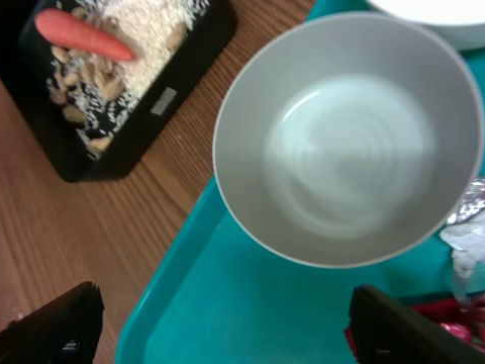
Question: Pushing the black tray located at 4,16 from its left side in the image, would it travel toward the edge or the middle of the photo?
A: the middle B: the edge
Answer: A: the middle

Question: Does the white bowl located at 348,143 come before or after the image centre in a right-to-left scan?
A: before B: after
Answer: A: before

